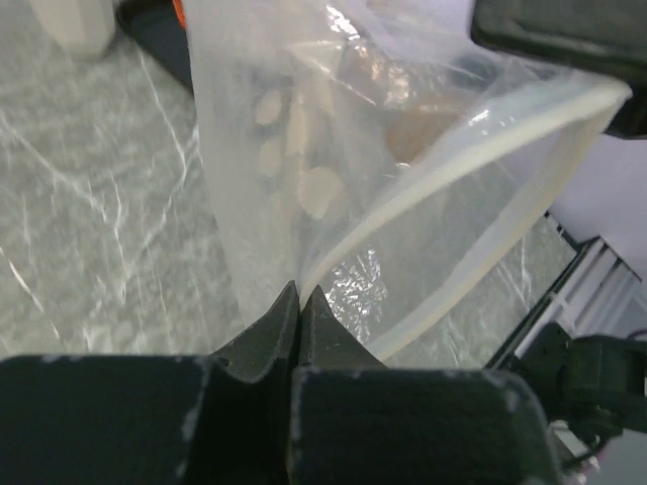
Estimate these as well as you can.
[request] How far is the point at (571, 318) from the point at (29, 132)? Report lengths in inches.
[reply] About 28 in.
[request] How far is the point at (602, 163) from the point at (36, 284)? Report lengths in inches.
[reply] About 28 in.
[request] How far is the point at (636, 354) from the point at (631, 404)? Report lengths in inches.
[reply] About 2 in.
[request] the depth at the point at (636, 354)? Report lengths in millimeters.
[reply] It's roughly 358 mm from the lens.
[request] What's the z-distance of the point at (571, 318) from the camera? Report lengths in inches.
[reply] Approximately 21 in.
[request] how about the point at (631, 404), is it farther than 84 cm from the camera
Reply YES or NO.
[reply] NO
